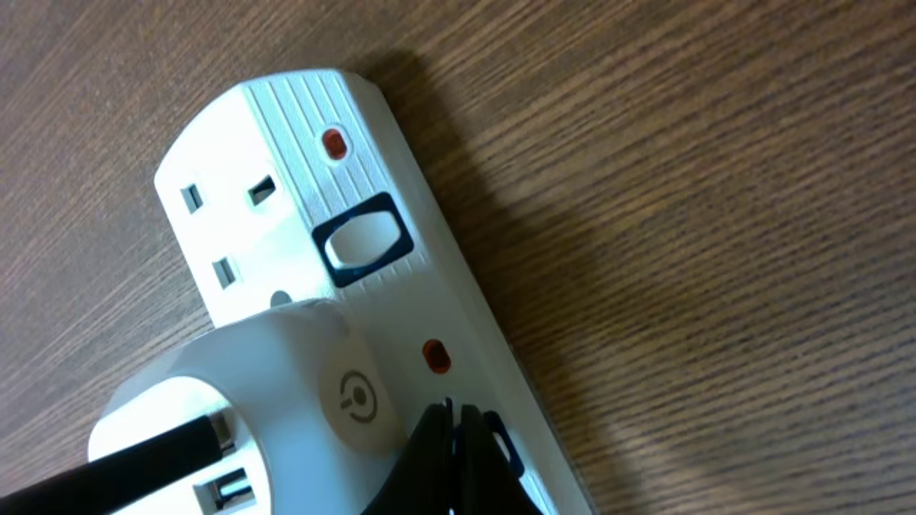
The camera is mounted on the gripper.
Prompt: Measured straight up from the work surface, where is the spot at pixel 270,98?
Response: 2.3cm

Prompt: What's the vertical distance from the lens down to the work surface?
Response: 11.0cm

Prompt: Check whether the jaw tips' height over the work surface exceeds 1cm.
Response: yes

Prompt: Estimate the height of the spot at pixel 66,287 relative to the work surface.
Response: 0.0cm

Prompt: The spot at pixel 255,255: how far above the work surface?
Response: 2.5cm

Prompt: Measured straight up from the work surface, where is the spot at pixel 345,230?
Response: 2.3cm

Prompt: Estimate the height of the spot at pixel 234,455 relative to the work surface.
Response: 6.0cm

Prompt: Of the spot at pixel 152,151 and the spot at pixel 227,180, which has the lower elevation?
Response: the spot at pixel 152,151

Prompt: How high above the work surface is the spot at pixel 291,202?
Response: 2.6cm

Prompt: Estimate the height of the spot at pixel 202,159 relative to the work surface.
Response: 2.6cm

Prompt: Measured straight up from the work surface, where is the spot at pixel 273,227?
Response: 2.6cm

